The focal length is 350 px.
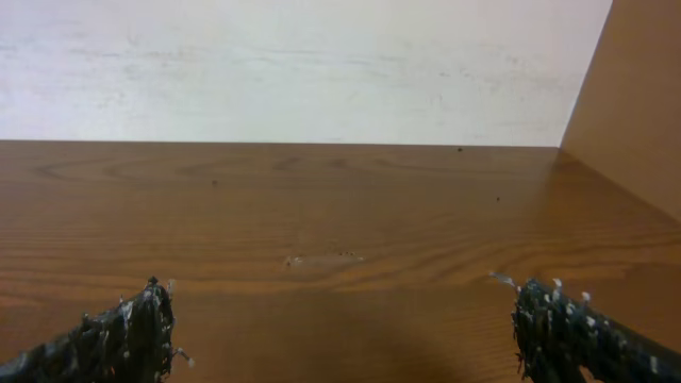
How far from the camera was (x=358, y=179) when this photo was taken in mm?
516

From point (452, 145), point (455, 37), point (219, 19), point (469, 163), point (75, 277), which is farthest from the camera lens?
point (452, 145)

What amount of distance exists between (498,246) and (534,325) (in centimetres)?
35.2

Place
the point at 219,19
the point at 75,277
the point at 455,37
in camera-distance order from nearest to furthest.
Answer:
the point at 75,277 < the point at 219,19 < the point at 455,37

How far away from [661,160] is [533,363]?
612 mm

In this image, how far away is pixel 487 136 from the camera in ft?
2.13

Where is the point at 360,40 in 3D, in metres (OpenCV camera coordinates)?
(0.036, -0.234, 0.539)

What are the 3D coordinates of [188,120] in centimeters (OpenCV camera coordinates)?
(-24.5, -11.4, 56.8)

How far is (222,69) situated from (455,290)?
0.46 meters

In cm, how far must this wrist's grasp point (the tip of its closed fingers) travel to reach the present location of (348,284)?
24.6

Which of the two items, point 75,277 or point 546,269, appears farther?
point 546,269

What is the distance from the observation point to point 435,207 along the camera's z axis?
1.521 ft

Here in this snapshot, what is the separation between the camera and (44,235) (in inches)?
14.26

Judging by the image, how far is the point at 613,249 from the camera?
1.354 feet

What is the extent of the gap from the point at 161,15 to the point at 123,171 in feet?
0.75

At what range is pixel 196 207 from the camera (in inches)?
16.73

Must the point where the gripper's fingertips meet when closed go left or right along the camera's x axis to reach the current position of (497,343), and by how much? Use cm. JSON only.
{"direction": "right", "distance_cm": 13.5}

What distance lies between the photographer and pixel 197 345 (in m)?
0.27

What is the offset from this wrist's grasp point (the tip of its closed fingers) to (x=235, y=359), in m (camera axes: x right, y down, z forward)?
(-0.077, 0.093, 0.166)

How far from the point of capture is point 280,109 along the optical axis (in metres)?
0.58

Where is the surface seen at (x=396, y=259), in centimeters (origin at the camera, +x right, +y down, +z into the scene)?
(6.3, 7.4, 37.1)

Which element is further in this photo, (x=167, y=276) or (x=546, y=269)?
(x=546, y=269)

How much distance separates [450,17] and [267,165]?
36.9 cm

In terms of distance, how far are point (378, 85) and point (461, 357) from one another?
17.11 inches

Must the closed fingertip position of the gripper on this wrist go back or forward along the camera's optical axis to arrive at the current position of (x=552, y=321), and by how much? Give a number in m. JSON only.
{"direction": "back", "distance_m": 0.019}

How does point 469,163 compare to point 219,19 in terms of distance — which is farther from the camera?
point 469,163

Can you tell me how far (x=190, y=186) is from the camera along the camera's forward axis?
46.6cm
